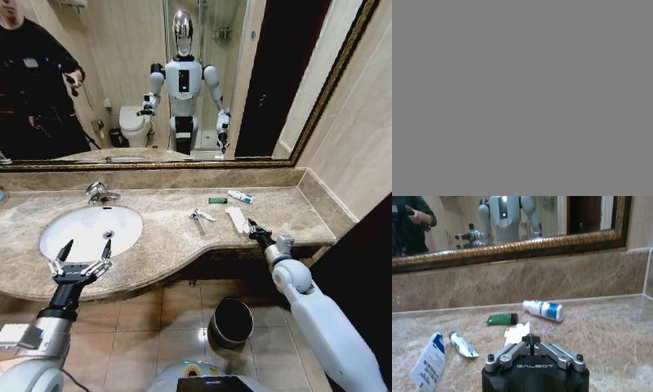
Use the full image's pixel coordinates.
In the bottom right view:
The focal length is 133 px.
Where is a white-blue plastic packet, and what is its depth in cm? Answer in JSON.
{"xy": [429, 361], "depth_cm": 27.0}
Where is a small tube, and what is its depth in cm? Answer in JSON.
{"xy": [462, 344], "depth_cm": 32.7}
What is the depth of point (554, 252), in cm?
46.4
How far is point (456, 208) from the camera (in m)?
2.423
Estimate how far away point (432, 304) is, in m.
0.568
